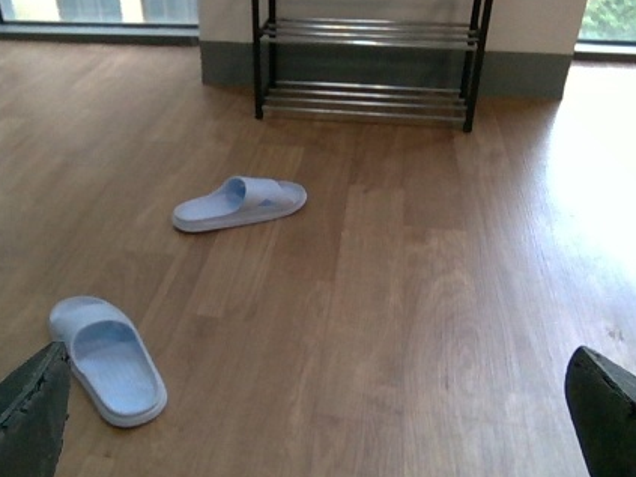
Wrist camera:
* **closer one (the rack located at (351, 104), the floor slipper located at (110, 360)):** floor slipper
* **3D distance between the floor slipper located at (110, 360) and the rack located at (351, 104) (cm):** 98.6
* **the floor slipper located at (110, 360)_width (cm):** 8.9
